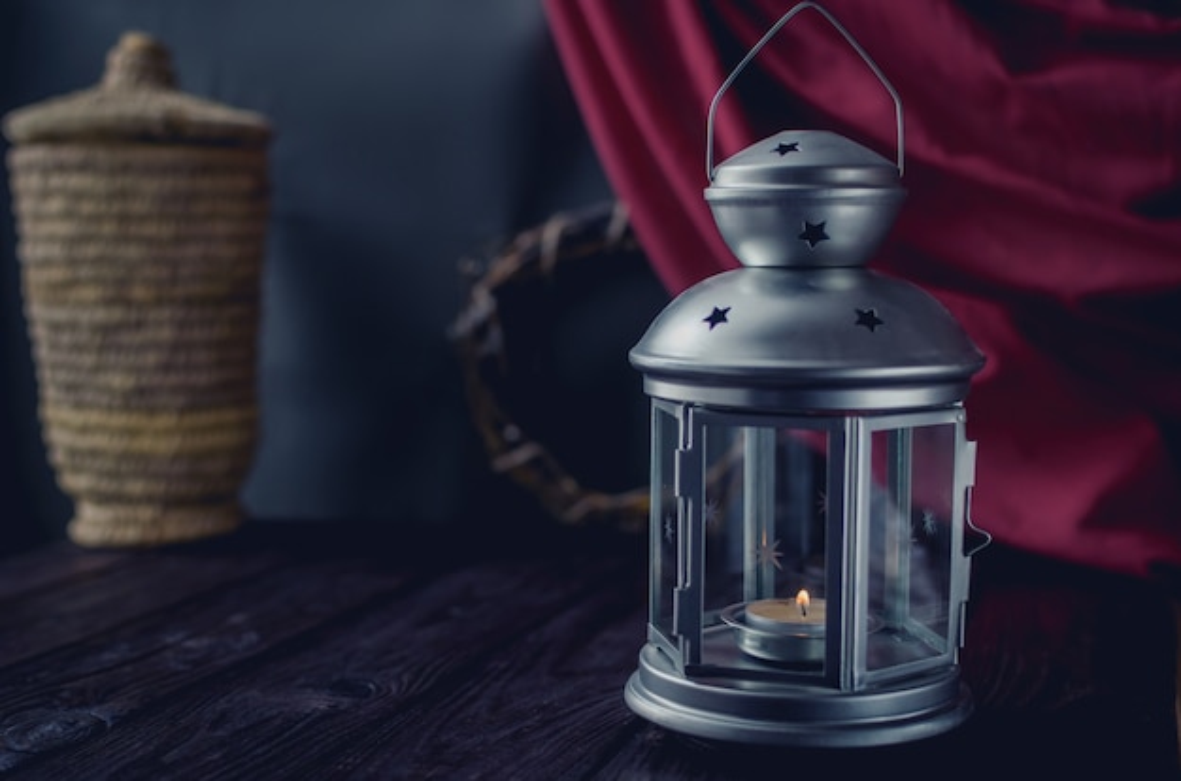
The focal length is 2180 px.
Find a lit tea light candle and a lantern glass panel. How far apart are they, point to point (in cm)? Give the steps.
Lit tea light candle: pixel (781, 629), depth ≈ 73.8 cm
Lantern glass panel: pixel (766, 542), depth ≈ 80.2 cm
Difference across the image ≈ 2.5 cm
Depth difference = 80.2 - 73.8 = 6.4 cm
Total distance = √(difference across the image² + depth difference²) = √(2.5² + 6.4²) = 6.9 cm
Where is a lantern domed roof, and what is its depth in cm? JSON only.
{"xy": [808, 344], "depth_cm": 69.0}
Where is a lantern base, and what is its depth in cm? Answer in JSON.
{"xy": [795, 706], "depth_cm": 70.2}
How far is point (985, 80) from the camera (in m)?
0.97
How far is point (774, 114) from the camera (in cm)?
104.5
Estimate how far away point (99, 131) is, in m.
1.08
